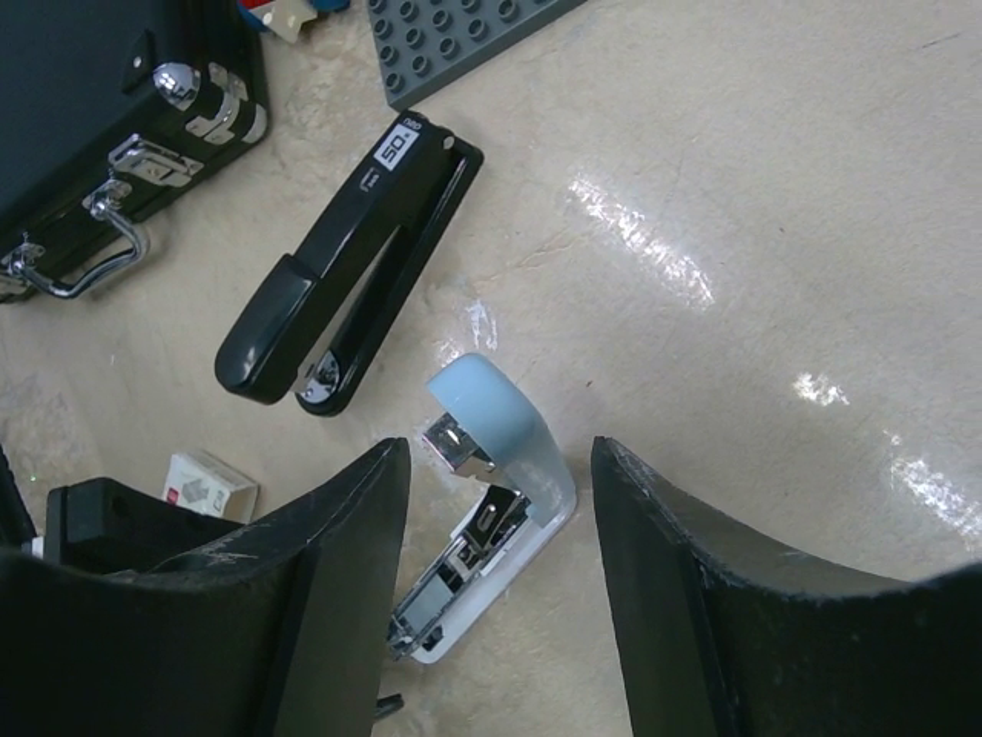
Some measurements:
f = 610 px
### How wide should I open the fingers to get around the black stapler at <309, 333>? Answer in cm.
5.3

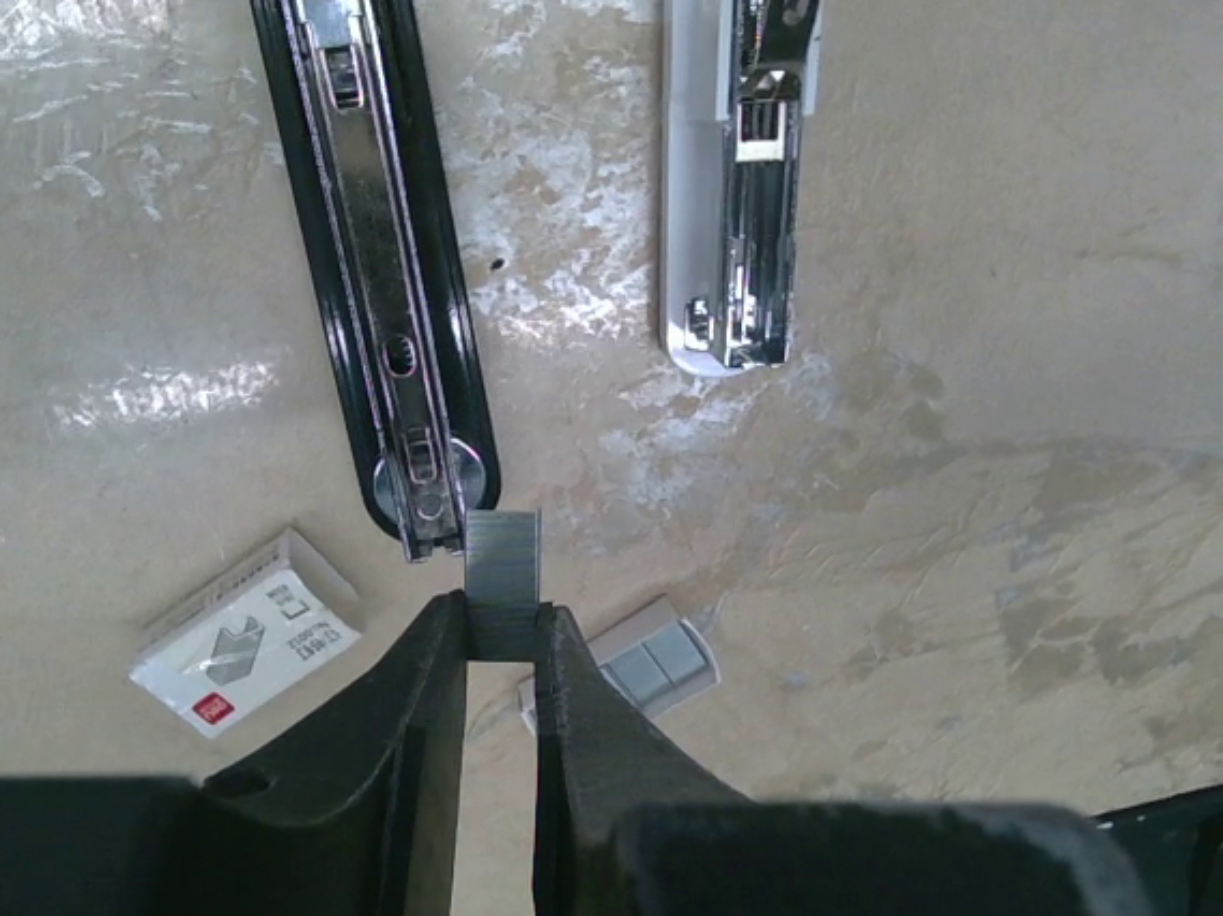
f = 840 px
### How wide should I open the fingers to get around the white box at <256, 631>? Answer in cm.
3.5

